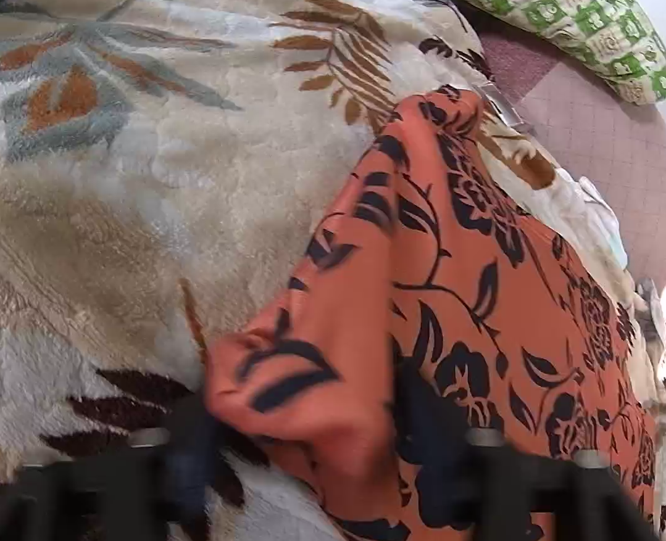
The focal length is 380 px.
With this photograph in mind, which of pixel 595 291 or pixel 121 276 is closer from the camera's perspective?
pixel 121 276

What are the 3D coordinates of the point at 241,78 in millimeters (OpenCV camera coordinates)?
(-47, -101, 177)

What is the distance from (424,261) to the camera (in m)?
0.15

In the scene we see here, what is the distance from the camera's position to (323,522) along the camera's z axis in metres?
0.12

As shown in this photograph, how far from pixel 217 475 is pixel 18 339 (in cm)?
7.5

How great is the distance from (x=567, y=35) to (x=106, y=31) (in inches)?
17.22

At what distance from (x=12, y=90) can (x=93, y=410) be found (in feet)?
0.44

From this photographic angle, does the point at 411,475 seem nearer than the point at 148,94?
Yes

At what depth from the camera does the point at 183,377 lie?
111mm

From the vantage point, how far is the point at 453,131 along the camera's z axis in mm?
224

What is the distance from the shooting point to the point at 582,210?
0.37 metres

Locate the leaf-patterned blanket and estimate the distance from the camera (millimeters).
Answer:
(36, 245), 92 millimeters

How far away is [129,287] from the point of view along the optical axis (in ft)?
0.36

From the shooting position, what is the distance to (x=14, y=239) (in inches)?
3.44

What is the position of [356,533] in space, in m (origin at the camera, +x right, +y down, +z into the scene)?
(0.008, 0.079, 0.094)

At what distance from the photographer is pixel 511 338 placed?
0.543 feet

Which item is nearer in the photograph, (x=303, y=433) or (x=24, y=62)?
(x=303, y=433)

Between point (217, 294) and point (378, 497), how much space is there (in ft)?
0.28
